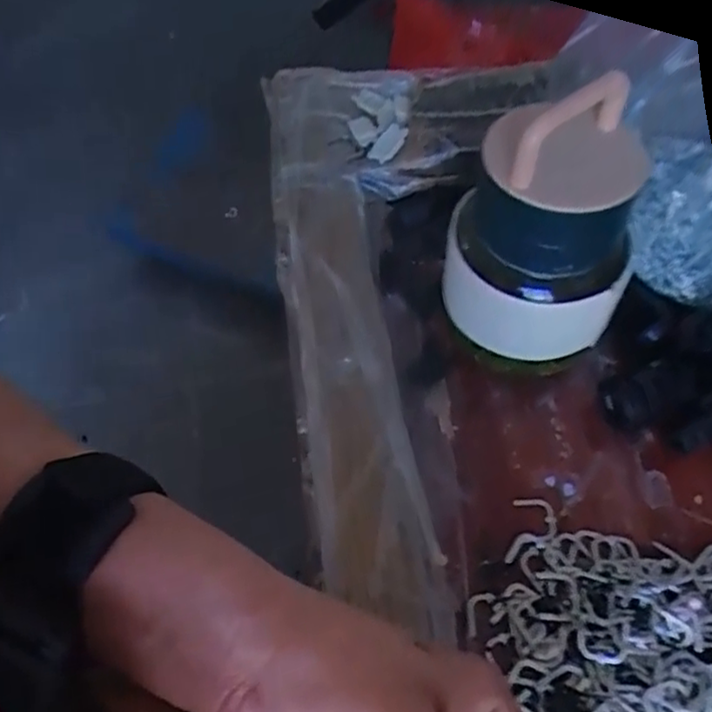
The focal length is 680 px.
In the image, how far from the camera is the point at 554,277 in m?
0.270

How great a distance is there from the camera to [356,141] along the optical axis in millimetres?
388

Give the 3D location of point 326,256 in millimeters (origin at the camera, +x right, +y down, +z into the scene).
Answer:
(-15, -51, 348)

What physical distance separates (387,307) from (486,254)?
0.069m

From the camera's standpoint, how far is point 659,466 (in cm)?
31.0

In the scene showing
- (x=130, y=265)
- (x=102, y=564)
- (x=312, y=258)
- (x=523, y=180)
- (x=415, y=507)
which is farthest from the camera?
(x=130, y=265)

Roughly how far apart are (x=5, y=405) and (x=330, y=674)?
145 millimetres

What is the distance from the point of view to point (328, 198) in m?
0.366

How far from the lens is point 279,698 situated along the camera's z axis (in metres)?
0.178

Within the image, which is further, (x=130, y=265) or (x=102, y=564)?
(x=130, y=265)

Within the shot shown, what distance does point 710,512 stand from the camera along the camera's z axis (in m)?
0.301

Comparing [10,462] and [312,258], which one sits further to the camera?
[312,258]

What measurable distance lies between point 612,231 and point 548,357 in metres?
0.066

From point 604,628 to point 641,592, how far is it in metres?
0.022

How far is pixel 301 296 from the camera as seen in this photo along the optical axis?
13.39 inches

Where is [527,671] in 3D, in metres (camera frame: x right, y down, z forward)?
(0.067, 0.123, 0.264)

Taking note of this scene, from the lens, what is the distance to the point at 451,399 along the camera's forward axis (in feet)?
1.084

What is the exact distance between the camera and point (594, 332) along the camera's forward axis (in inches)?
11.60

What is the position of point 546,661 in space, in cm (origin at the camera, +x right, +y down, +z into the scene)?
(7.4, 11.9, 26.5)

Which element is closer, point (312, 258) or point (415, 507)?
point (415, 507)

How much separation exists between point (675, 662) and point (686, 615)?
0.018 m

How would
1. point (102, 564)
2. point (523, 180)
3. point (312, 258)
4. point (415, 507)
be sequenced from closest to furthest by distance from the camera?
point (102, 564)
point (523, 180)
point (415, 507)
point (312, 258)

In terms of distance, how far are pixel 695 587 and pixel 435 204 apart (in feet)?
0.726
